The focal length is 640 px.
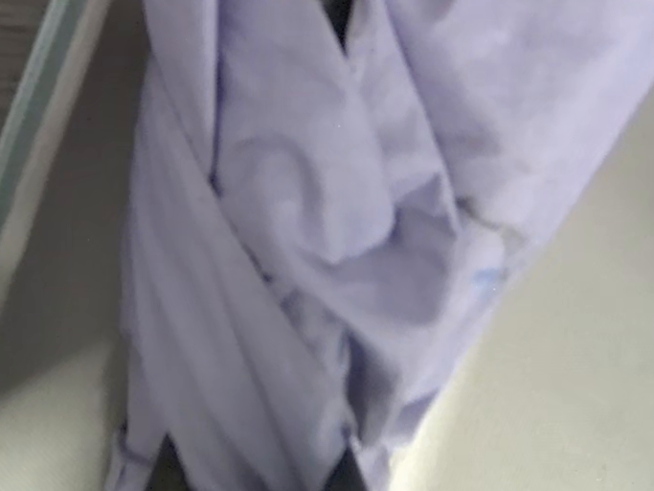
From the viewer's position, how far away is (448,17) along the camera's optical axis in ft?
0.21

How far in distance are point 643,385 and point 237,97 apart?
0.13 m

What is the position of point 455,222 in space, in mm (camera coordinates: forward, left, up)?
(74, -14, 3)

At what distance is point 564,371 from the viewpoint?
14.7cm

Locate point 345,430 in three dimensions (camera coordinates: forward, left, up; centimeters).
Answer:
(8.2, -0.1, -1.9)

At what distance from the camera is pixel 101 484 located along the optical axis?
0.13 meters

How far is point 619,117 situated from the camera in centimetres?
7.4

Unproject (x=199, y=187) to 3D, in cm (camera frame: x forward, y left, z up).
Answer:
(7.2, 1.5, 0.6)

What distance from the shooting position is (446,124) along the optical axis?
0.233 feet

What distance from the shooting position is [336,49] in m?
0.06

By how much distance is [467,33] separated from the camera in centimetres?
6.6

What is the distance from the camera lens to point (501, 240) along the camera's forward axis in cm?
7.8

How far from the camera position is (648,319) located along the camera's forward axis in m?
0.16
